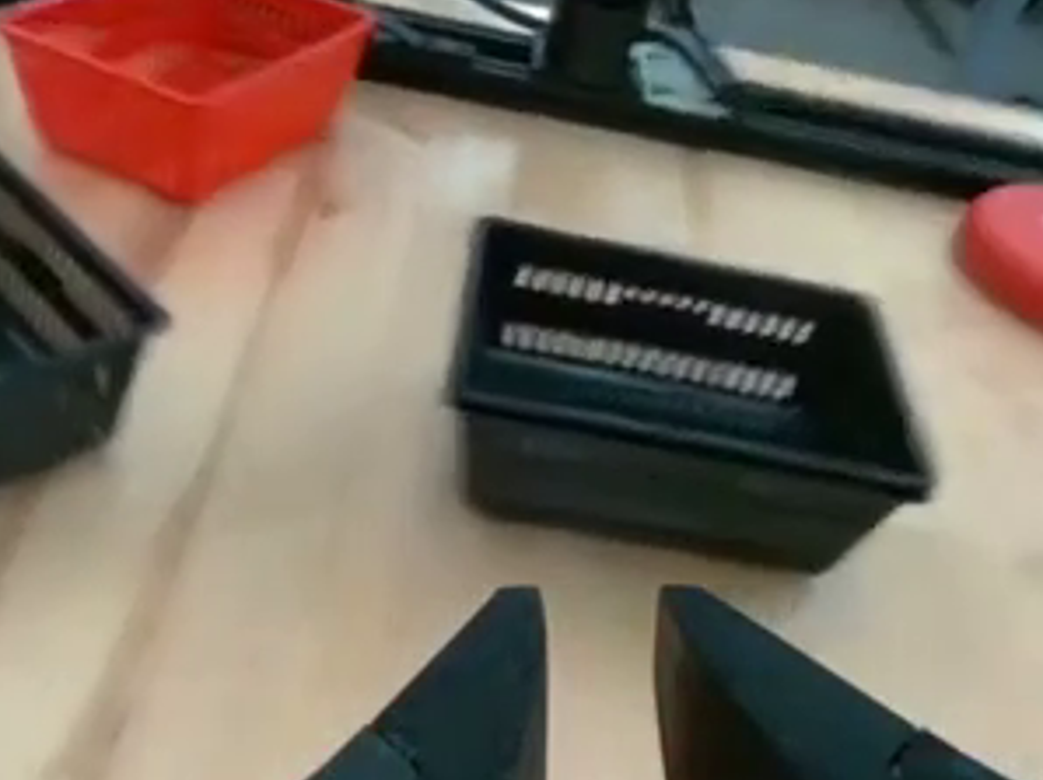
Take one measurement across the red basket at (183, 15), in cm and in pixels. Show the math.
Actual span ≈ 14.6 cm
Opposite edges: (7, 12), (325, 123)
Span in the image = sqrt((325 - 7)^2 + (123 - 12)^2) = 337 px
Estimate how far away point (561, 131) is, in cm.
63.3
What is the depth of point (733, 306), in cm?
42.6
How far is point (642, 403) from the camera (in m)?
0.440
